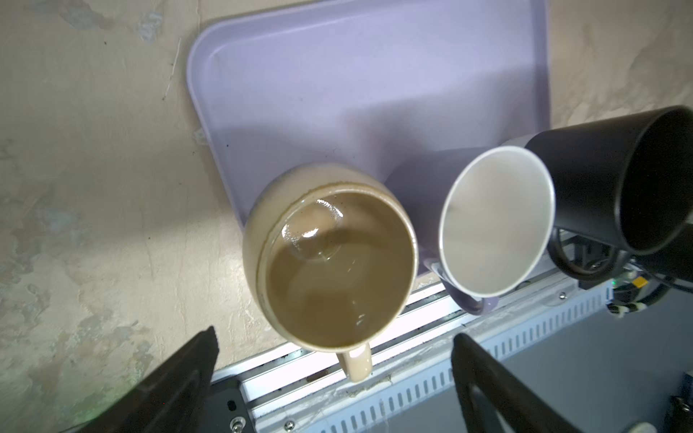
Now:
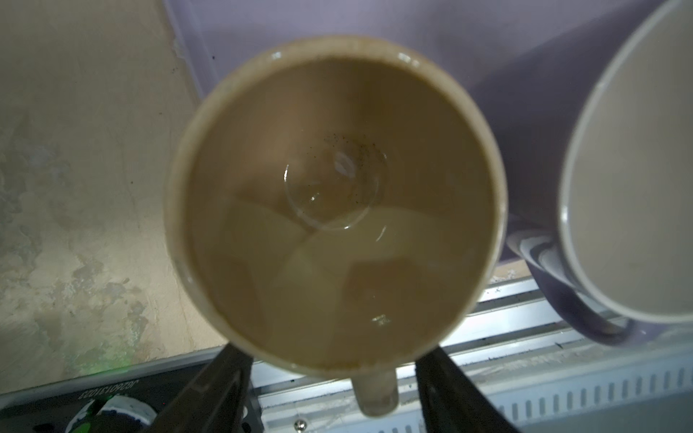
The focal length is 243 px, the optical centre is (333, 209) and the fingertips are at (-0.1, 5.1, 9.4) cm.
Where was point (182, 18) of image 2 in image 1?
[208, 119]
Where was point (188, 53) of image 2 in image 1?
[211, 142]
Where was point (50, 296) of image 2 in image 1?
[51, 349]
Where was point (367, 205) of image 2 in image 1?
[339, 243]
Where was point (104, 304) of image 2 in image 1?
[109, 348]
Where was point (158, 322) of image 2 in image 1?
[163, 357]
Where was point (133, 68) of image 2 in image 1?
[159, 151]
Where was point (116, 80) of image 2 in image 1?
[143, 160]
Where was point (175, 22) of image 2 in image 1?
[203, 121]
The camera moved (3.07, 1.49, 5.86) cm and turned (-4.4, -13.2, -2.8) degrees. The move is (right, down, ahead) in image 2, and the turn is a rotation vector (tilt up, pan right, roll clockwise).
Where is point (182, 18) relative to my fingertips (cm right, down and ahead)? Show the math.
In image 1: (208, 119)
Lens distortion: small
With the camera's turn undone = (208, 119) rotated by (4.4, 13.2, 2.8) degrees = (274, 101)
Disparity in x = 274 − 182 = 92 px
Pixels from centre = 274 − 333 = -59 px
Depth = (focal length × move right − pixels from centre × move ahead) / disparity = (243 × 3.07 − (-59) × 5.86) / 92 = (746.01 − (-345.74)) / 92 = 1091.75 / 92 = 11.9 cm
Right of the camera ≈ -7.4 cm
Down from the camera ≈ -8.8 cm
Offset = (right, down, depth) − fingertips = (-7.4, -8.8, 11.9) − (-0.1, 5.1, 9.4) = (-7.3, -13.9, 2.5) cm
Between the fingers? no
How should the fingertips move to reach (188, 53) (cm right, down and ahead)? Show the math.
In image 1: (211, 142)
Lens distortion: small
With the camera's turn undone = (211, 142) rotated by (4.4, 13.2, 2.8) degrees = (276, 123)
Disparity in x = 276 − 188 = 88 px
Pixels from centre = 276 − 333 = -57 px
Depth = (focal length × move right − pixels from centre × move ahead) / disparity = (243 × 3.07 − (-57) × 5.86) / 88 = (746.01 − (-334.02)) / 88 = 1080.03 / 88 = 12.3 cm
Right of the camera ≈ -7.3 cm
Down from the camera ≈ -7.4 cm
Offset = (right, down, depth) − fingertips = (-7.3, -7.4, 12.3) − (-0.1, 5.1, 9.4) = (-7.2, -12.5, 2.9) cm
Between the fingers? no
